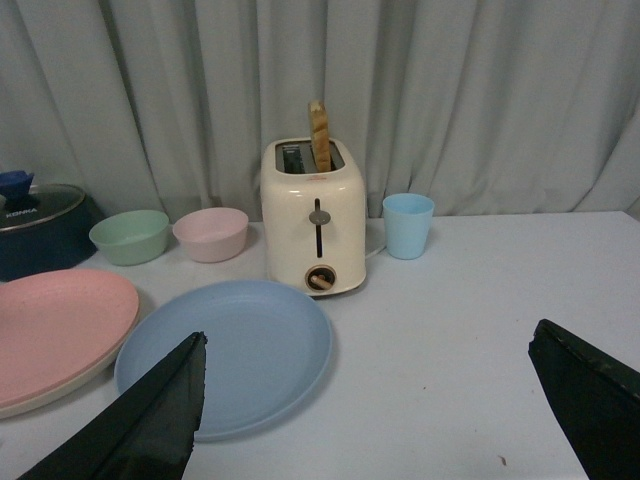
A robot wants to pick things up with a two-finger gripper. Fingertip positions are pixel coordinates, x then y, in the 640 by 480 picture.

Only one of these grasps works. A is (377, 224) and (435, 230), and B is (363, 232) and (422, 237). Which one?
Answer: A

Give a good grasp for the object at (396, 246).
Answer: [[376, 225], [436, 231]]

